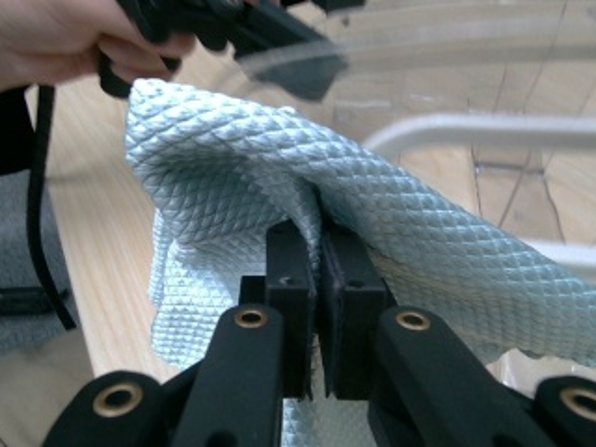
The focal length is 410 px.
[request] In terms of depth, which comes first from the camera: the surface at column 241, row 270 or the surface at column 79, row 308?
[reply] The surface at column 241, row 270.
[request] Tell me how far into the scene the blue cloth at column 265, row 176 sits, measured from the camera. In centimetres, please.
[reply] About 9.0 centimetres.
[request] Quick one: the surface at column 472, row 176 nearer the lens than the surface at column 254, row 157? Write 1 for yes and 0 for no.
[reply] 0
